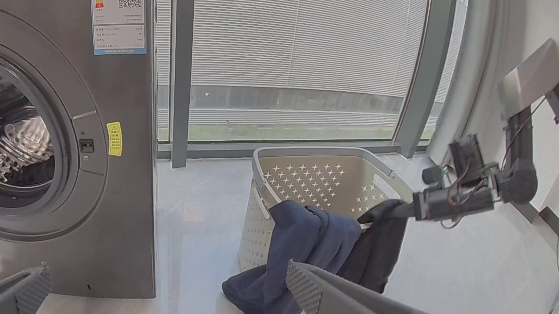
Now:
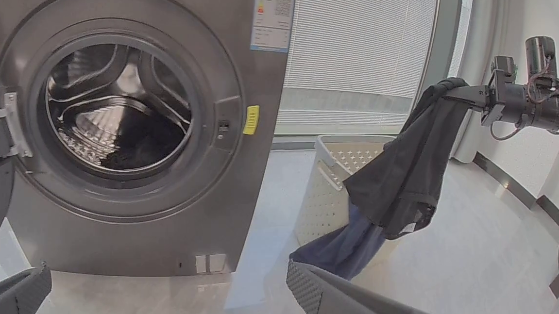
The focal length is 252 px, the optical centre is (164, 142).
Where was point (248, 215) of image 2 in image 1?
[147, 243]
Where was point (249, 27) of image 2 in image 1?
[89, 28]
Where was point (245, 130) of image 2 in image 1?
[110, 150]
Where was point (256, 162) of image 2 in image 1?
[134, 185]
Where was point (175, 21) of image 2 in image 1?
[12, 33]
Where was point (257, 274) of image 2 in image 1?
[182, 302]
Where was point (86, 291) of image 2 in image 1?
hidden
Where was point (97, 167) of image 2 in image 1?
out of view
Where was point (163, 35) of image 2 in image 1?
[5, 49]
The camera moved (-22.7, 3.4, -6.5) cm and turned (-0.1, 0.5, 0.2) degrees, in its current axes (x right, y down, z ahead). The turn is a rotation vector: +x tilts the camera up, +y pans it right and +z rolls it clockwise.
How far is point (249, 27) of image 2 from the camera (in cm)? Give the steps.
In image 1: (89, 28)
Lens distortion: too large to triangulate
Estimated depth ~ 35.4 cm
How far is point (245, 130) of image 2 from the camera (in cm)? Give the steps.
In image 1: (110, 150)
Lens distortion: small
Corrected for the turn = (110, 150) rotated by (0.1, -0.5, -0.2) degrees = (108, 150)
Parallax in x = 108 - 245 = -137 px
Pixels from centre = 108 - 164 = -56 px
Depth = (focal length * move right - pixels from centre * move ahead) / parallax = (252 * (-22.7) - (-56) * (-6.5)) / (-137) = (-5720.4 - 364) / (-137) = -6084.4 / (-137) = 44.4 cm
